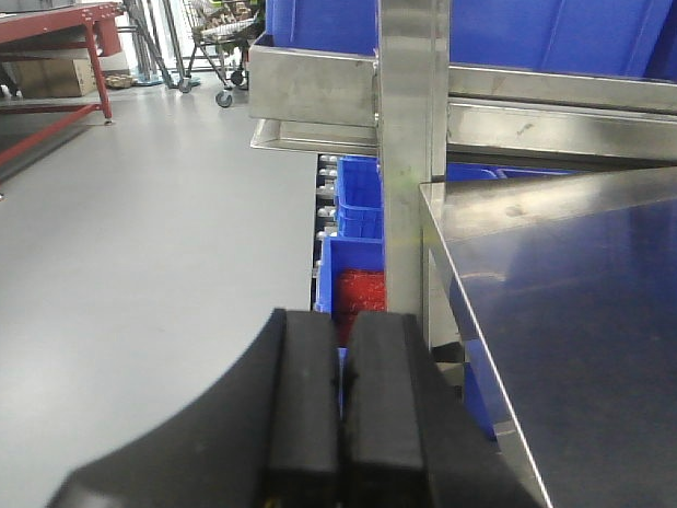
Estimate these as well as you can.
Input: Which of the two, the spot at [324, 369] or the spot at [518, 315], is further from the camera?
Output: The spot at [518, 315]
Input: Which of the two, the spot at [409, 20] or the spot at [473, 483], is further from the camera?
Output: The spot at [409, 20]
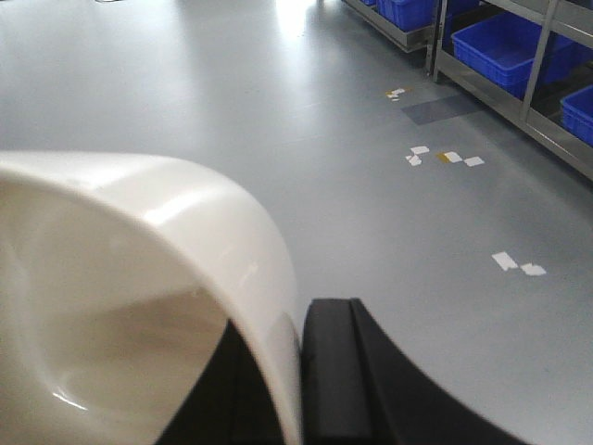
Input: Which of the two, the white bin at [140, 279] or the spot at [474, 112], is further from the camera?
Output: The spot at [474, 112]
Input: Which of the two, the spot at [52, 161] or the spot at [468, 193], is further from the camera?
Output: The spot at [468, 193]
